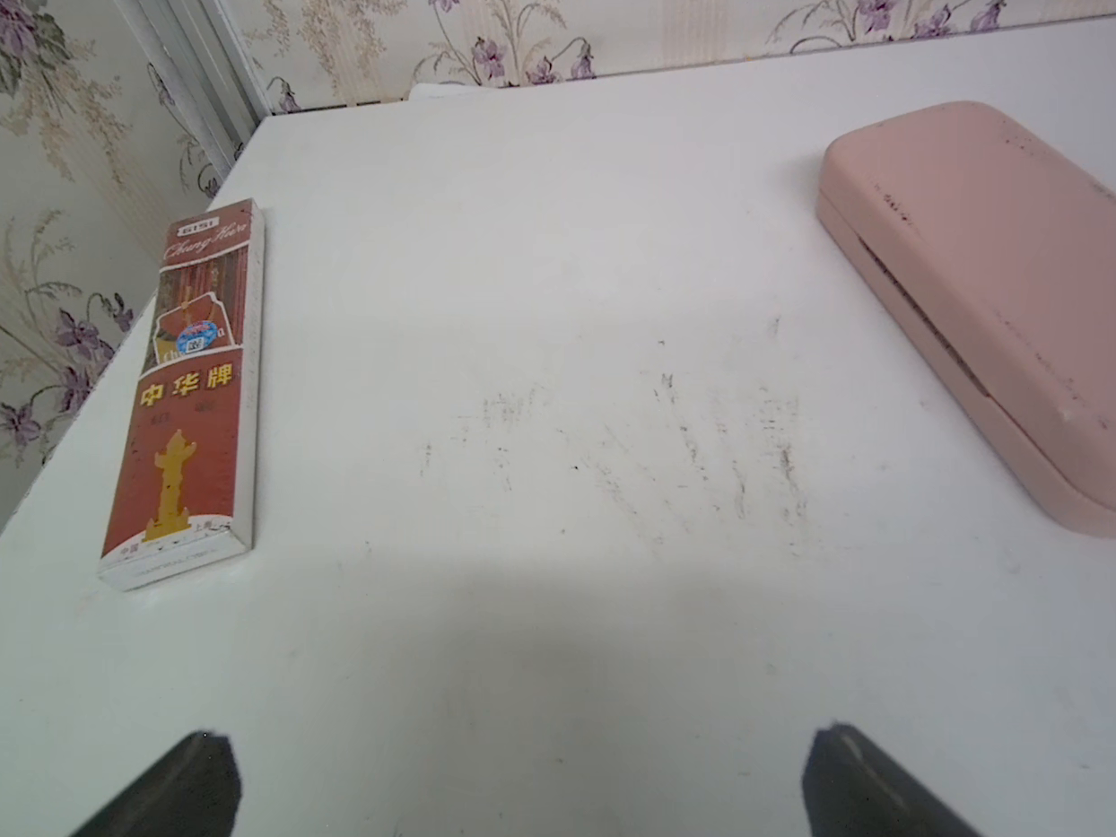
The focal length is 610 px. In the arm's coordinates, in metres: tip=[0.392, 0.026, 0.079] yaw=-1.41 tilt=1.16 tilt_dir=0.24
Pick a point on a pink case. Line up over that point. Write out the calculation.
Pink case: at (1069, 320)
Spot straight below the gripper: (573, 823)
Offset right in the image ≈ 0.155 m
Offset up in the image ≈ 0.110 m
Image right, in the arm's axes = (cos(yaw), sin(yaw)) = (cos(-1.41), sin(-1.41)) = (0.160, -0.987)
Image up, in the arm's axes = (-sin(yaw), cos(yaw)) = (0.987, 0.160)
Move = offset right × image right + offset up × image up = 0.155 × (0.160, -0.987) + 0.110 × (0.987, 0.160) = (0.133, -0.135) m
Target = tip + move = (0.392, 0.026) + (0.133, -0.135) = (0.525, -0.109) m
Distance to move = √(0.133² + (-0.135)²) = 0.190 m
Lined up before the move (within 0.02 m)? 0.190 ≥ 0.02, so no
